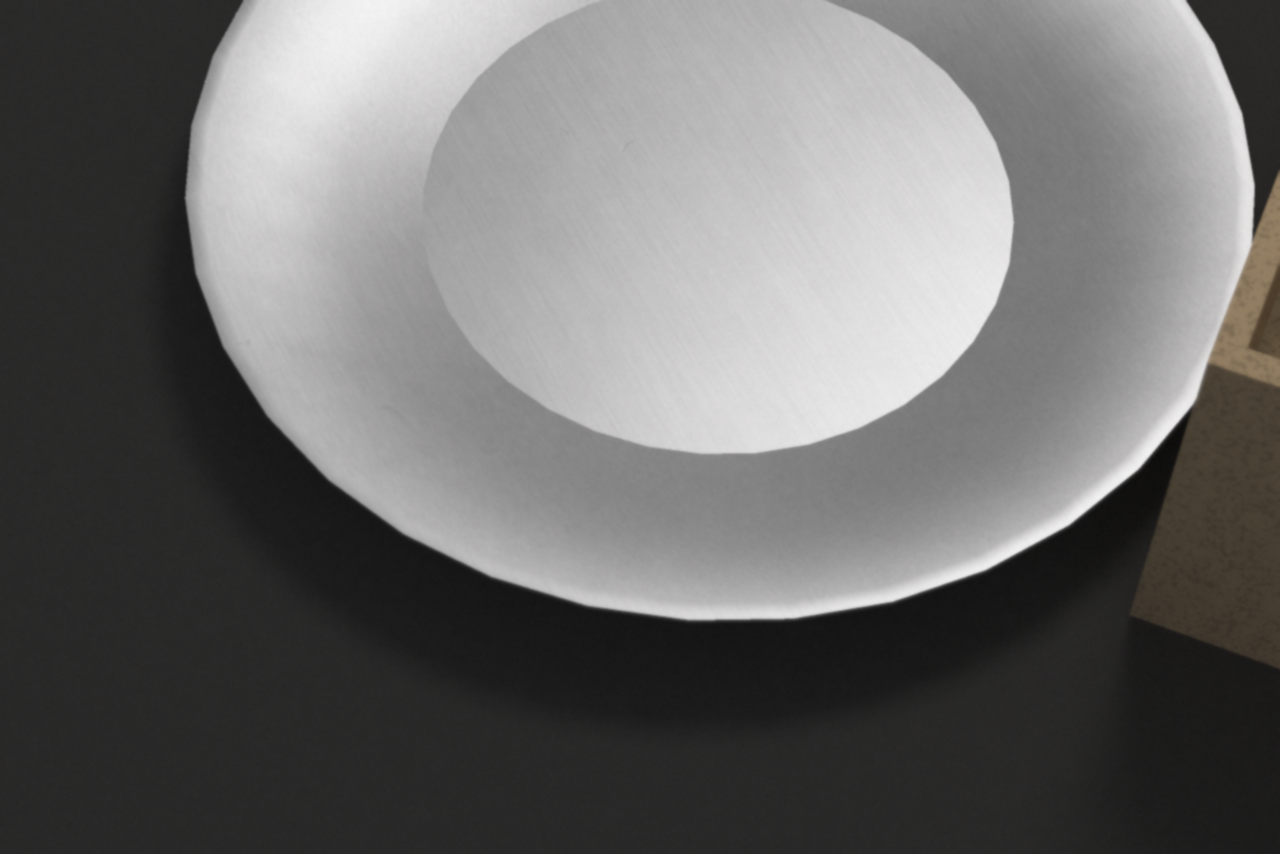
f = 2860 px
The actual distance between the surface at <411, 285> and the plate seen at <721, 276> is close to 55 millimeters.
The range from the camera to the surface at <703, 166> is 527 millimeters.
In this image, the depth of the plate seen at <721, 276> is roughly 513 millimeters.
The distance from the camera to the surface at <551, 842> is 457 millimeters.
